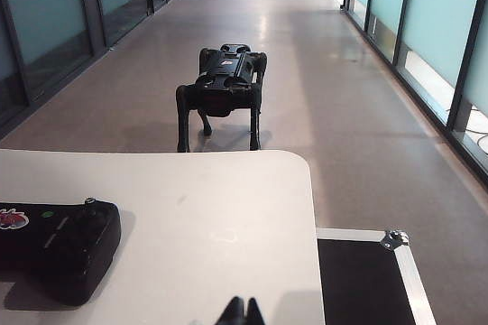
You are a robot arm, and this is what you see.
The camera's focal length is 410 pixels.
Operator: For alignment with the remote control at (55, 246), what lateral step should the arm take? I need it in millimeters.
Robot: Approximately 207 millimeters left.
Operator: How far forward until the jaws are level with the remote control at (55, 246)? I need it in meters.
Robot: That'd be 0.213 meters.
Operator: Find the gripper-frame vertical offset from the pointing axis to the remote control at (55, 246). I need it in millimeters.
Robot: Move the gripper 202 millimeters down.
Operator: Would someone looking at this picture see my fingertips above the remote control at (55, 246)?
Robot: No.
